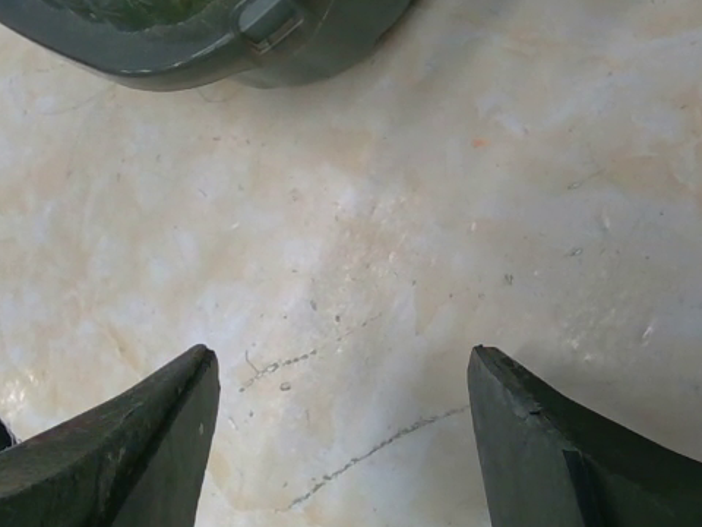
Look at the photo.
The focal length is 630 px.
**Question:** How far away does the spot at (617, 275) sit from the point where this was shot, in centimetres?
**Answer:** 15.4 centimetres

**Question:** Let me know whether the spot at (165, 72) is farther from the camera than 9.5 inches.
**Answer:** no

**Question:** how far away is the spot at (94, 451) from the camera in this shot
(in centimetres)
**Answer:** 8.4 centimetres

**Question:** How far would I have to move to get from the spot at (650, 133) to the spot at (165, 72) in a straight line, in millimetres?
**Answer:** 119 millimetres

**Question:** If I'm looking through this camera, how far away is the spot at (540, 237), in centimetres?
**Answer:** 16.5 centimetres

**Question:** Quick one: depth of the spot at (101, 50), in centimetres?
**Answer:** 16.2 centimetres

